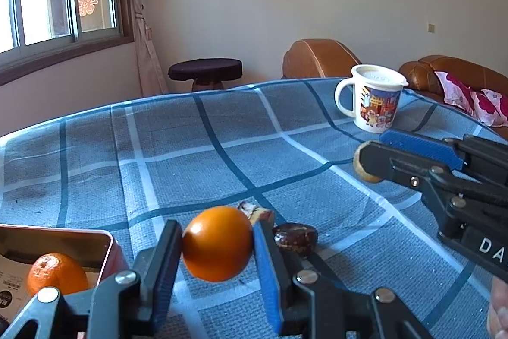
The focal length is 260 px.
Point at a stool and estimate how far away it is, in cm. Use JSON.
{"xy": [205, 71], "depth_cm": 192.0}
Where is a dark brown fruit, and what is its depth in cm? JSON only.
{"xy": [294, 239], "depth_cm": 17.8}
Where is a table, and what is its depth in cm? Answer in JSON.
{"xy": [181, 146], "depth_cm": 35.0}
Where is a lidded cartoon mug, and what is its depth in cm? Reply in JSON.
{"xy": [373, 102], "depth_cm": 36.3}
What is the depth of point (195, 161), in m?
0.332
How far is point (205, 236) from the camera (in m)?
0.114
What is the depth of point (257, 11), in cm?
212.4
